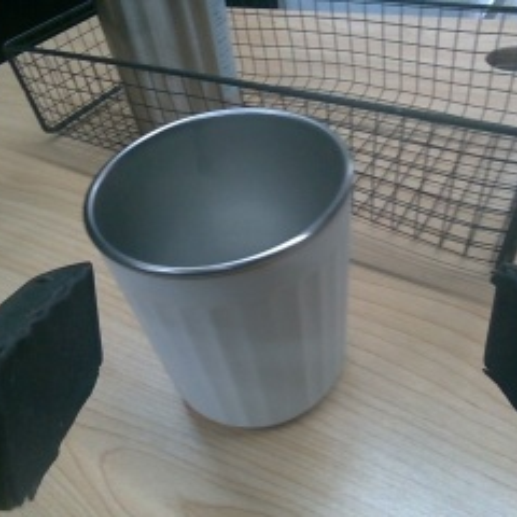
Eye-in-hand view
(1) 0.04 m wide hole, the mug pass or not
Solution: No
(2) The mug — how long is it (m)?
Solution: Approx. 0.122 m
